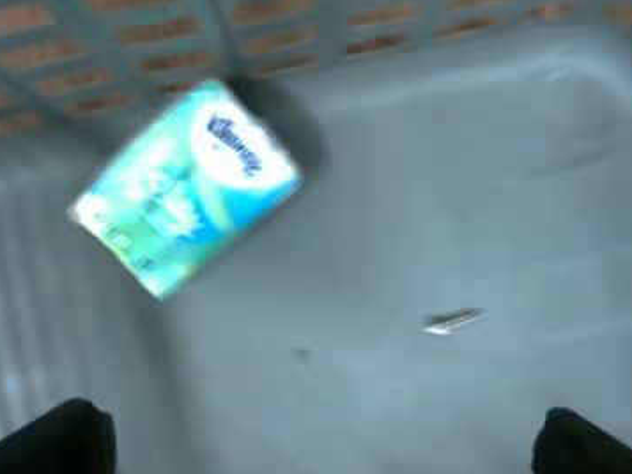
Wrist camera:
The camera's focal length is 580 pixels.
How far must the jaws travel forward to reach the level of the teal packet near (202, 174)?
13.1 centimeters
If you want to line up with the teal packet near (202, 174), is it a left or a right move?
Left
